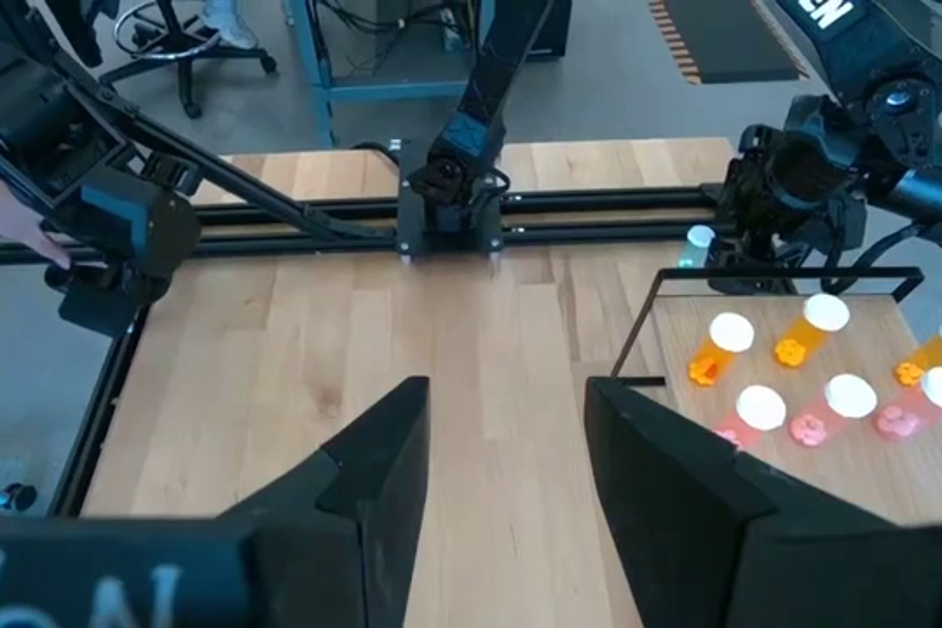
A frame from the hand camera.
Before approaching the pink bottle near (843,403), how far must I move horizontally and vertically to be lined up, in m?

Right by 0.229 metres; down by 0.118 metres.

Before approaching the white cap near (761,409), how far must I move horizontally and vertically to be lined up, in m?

Right by 0.179 metres; down by 0.121 metres.

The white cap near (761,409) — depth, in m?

0.341 metres.

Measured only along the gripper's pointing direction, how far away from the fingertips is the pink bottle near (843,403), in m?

0.202 metres.

